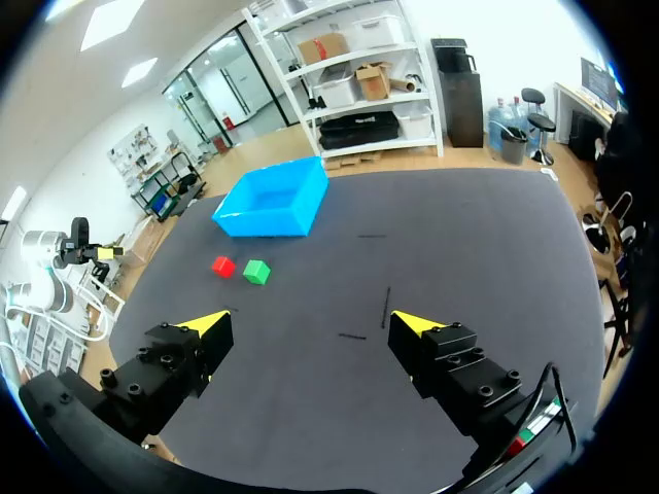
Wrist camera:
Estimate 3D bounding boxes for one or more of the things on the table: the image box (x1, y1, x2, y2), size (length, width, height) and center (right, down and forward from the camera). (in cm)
1. green cube: [243, 259, 271, 285]; [3.4, 3.1, 2.7]; [-12.2, 4.6, 36.0] cm

